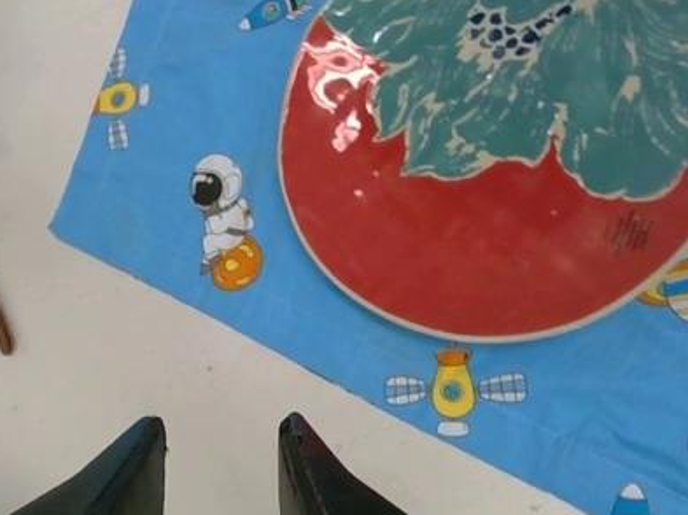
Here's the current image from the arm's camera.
placemat pixel = (189, 107)
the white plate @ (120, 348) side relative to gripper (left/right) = No white plate in this image.
